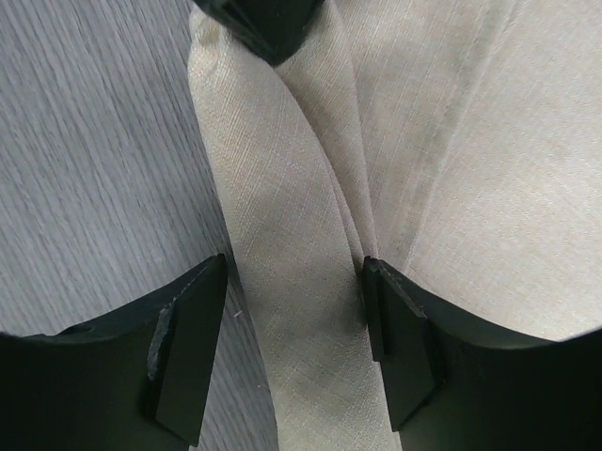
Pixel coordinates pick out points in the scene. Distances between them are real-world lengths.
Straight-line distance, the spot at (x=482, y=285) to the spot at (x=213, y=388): 13.1 cm.
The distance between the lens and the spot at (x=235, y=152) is 13.0 cm.
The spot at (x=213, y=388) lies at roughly 16.0 cm from the camera.
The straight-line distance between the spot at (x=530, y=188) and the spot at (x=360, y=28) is 10.6 cm.
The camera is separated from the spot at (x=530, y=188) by 17.0 cm.
